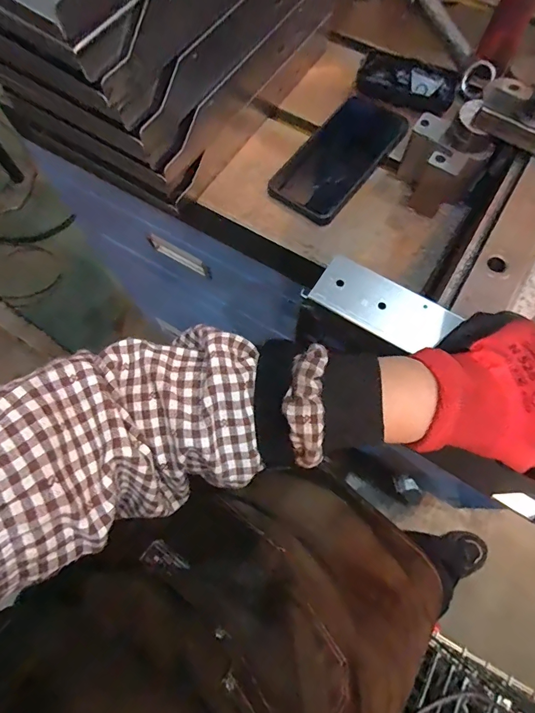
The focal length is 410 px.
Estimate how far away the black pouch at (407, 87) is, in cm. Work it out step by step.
Opposite edges: (357, 72), (455, 96)
Real span parallel to the image plane ~ 11.6 cm
Span in the image = sqrt((455 - 357)**2 + (96 - 72)**2) = 101 px
Depth = focal length * real span / span in the image = 410 * 11.6 / 101 = 47.1 cm
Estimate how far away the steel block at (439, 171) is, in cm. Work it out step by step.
Opposite edges: (467, 128), (408, 207)
Real span parallel to the image plane ~ 9.8 cm
Span in the image = sqrt((467 - 408)**2 + (207 - 128)**2) = 99 px
Depth = focal length * real span / span in the image = 410 * 9.8 / 99 = 40.6 cm
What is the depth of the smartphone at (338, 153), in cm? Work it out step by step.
Opposite edges: (382, 105), (293, 209)
Real span parallel to the image plane ~ 15.0 cm
Span in the image = sqrt((382 - 293)**2 + (209 - 105)**2) = 137 px
Depth = focal length * real span / span in the image = 410 * 15.0 / 137 = 44.9 cm
